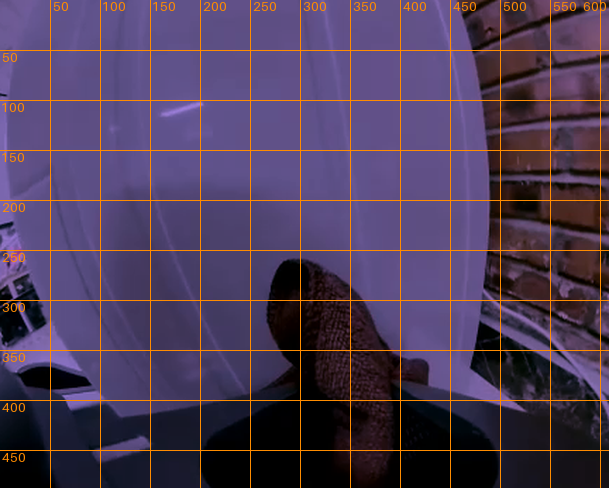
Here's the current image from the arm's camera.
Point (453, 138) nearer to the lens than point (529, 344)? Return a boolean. True
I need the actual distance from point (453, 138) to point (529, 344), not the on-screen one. 300 mm or so.
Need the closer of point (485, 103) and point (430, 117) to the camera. Point (430, 117) is the nearer one.
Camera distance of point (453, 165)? It's 109 mm away.
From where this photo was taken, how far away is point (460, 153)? I'd say 107 mm.
